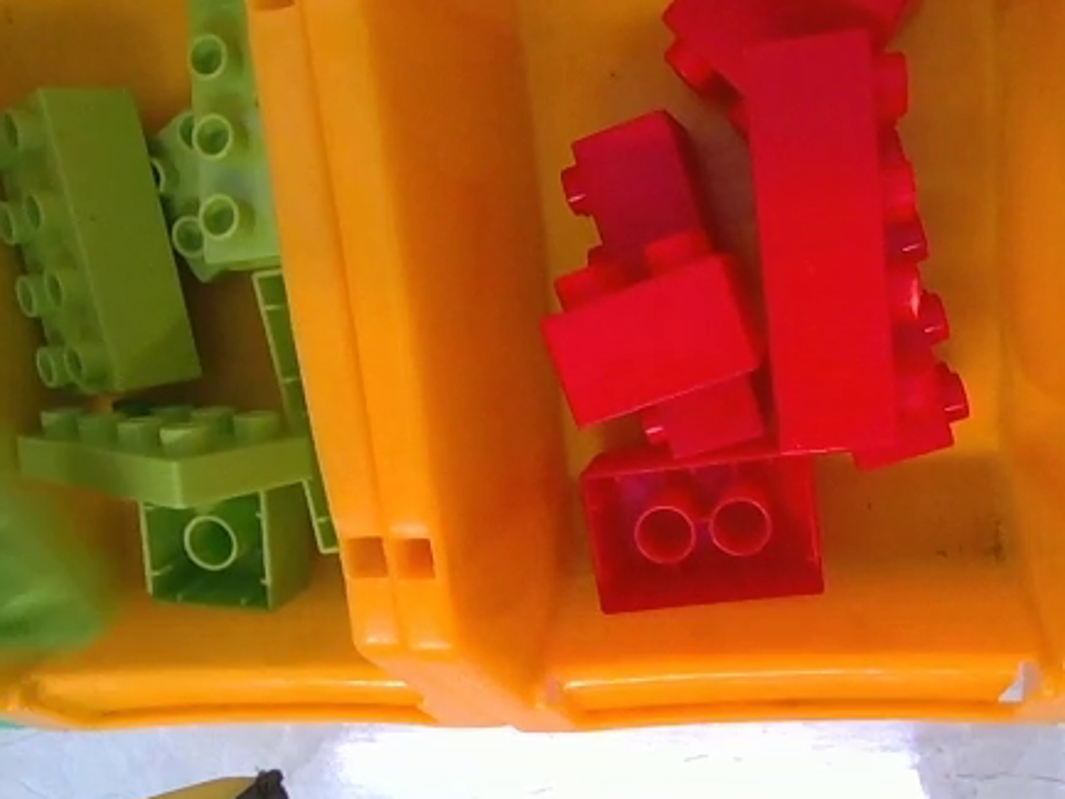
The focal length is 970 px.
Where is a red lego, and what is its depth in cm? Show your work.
Location: (724, 529)
Opposite edges: (590, 534), (816, 512)
Size in pixels = √((816 − 590)² + (534 − 512)²) = 227 px
Physical size ≈ 4.8 cm
Depth = focal length × physical size ÷ size in pixels = 970 × 4.8 ÷ 227 = 20.5 cm
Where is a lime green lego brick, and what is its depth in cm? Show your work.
Location: (79, 212)
Opposite edges: (47, 88), (121, 392)
Size in pixels = √((121 − 47)² + (392 − 88)²) = 313 px
Physical size ≈ 6.3 cm
Depth = focal length × physical size ÷ size in pixels = 970 × 6.3 ÷ 313 = 19.5 cm
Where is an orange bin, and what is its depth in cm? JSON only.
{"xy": [456, 20], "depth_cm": 17.1}
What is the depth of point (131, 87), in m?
0.221
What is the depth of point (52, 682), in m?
0.214
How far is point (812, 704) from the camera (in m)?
0.183
